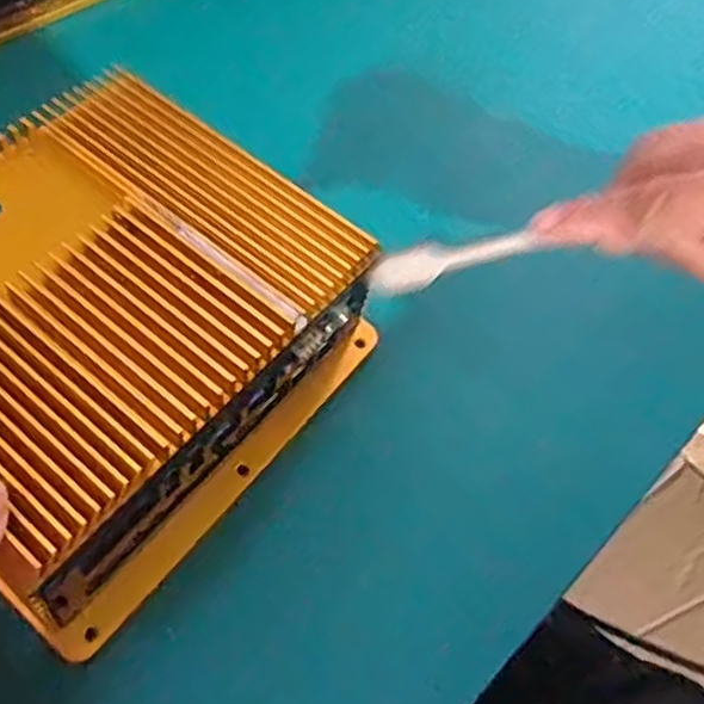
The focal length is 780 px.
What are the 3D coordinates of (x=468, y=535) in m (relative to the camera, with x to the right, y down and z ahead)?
(0.050, 0.080, 0.357)

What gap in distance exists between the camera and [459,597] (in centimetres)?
35.0

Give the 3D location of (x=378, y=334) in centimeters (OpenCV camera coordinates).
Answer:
(1.2, -0.9, 36.5)

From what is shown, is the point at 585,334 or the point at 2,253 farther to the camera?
the point at 585,334

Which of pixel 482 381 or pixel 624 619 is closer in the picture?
pixel 482 381

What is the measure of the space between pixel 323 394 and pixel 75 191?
0.144m

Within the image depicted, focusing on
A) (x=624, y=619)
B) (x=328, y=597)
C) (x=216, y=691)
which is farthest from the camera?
(x=624, y=619)

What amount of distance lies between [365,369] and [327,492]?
0.190ft

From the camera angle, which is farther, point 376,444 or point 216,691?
point 376,444

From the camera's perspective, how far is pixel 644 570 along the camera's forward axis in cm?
79.0

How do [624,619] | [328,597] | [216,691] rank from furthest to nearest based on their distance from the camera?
[624,619], [328,597], [216,691]

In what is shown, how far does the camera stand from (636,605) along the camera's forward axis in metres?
0.787

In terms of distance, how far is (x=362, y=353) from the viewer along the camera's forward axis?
1.187ft

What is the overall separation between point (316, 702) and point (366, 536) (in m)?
0.069

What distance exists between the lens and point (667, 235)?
0.921ft

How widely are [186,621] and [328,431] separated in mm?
101

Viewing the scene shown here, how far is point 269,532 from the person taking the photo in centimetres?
34.0

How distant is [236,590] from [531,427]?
5.79 inches

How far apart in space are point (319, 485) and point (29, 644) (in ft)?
0.443

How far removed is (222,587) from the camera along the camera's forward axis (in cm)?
32.2

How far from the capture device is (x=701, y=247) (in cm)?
28.0

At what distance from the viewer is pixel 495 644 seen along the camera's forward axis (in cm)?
34.5

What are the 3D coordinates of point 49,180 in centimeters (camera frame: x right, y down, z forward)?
(-13.3, -7.5, 32.8)
